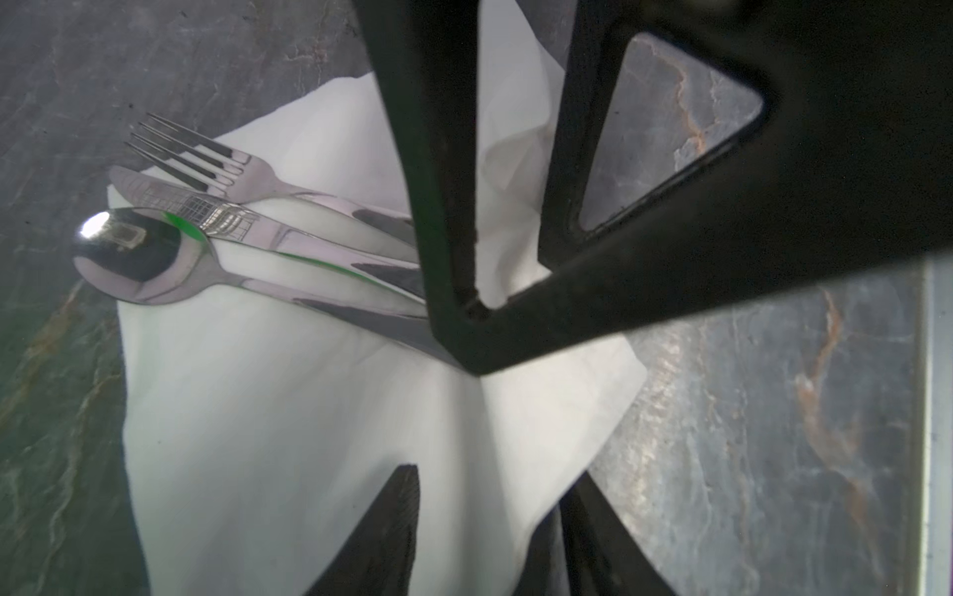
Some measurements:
L/R offset from the gripper to the paper napkin @ (288, 393) = 6.7 cm to the left
forward gap from the gripper tips along the gripper's axis to the utensils @ (288, 240) = 6.9 cm
the utensils @ (288, 240) up/down from approach axis (gripper frame) = 4.5 cm up
the utensils @ (288, 240) left-right relation to gripper = left
the paper napkin @ (288, 393) approach depth from the fingertips = 3.0 cm
